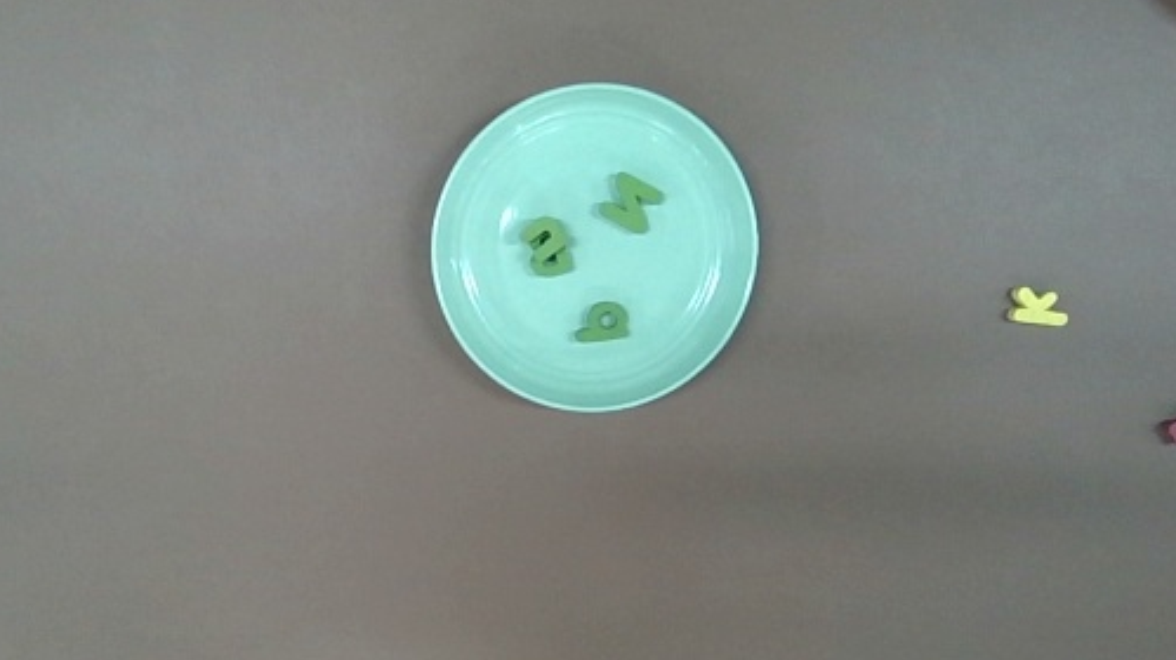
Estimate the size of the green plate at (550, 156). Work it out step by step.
True size ≈ 20.0 cm
Opposite edges: (595, 83), (595, 411)
Size in the image = 411 - 83 = 328 px
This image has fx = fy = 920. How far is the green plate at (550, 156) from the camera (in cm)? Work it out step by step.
Depth = focal length × true size / size in the image = 920 × 20.0 / 328 = 56.1 cm
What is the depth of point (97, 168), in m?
0.59
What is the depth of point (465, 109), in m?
0.57
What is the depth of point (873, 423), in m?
0.60
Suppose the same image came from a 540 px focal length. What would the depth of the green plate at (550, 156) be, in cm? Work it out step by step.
Depth = focal length × true size / size in the image = 540 × 20.0 / 328 = 32.9 cm
